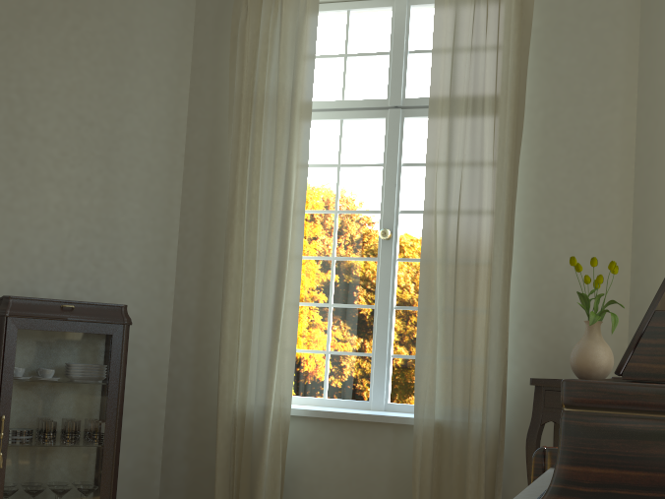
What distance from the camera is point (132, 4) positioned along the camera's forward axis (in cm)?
546

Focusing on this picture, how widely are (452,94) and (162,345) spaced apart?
7.47 ft

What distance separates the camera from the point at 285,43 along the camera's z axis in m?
5.16

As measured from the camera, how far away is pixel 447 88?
482 cm

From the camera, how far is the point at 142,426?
5253 mm

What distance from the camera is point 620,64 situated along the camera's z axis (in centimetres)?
461

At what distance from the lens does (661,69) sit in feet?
14.5

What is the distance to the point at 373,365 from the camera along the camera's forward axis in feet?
17.0

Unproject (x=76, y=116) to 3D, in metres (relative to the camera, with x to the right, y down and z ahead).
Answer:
(-1.49, -0.77, 5.27)

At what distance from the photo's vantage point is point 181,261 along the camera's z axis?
17.8 feet

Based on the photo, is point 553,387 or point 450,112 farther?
point 450,112

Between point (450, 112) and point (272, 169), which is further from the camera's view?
point (272, 169)

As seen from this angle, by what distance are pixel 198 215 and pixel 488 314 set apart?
6.39 ft

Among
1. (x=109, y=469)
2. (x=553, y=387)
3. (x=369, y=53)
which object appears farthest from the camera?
(x=369, y=53)

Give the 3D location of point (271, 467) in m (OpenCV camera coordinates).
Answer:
(-0.34, 1.21, 4.80)

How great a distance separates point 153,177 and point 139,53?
2.47 feet

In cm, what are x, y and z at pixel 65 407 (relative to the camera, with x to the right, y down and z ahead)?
(-137, 82, 457)

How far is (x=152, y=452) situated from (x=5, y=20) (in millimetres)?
2621

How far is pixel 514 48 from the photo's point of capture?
469 cm

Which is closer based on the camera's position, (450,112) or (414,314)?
(450,112)

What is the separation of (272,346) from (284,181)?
3.06 ft

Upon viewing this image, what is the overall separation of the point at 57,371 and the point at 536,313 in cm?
251

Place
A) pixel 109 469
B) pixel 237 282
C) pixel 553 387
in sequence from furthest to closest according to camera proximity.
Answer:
pixel 237 282, pixel 109 469, pixel 553 387
